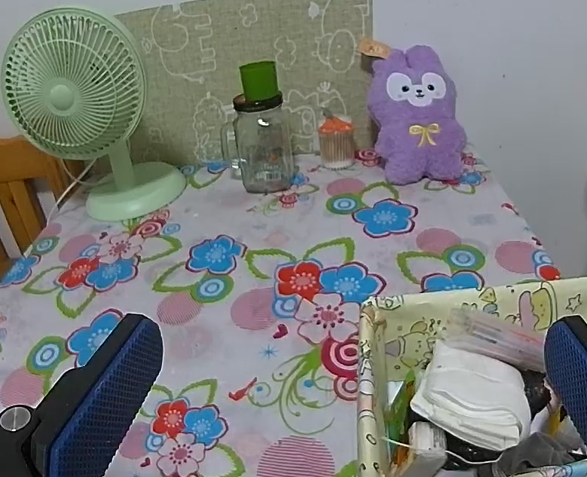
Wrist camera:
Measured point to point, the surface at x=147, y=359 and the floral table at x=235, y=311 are 15 in apart.
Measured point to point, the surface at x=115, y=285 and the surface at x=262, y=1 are 19 in apart.
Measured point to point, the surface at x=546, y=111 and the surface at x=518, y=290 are 23 in apart.
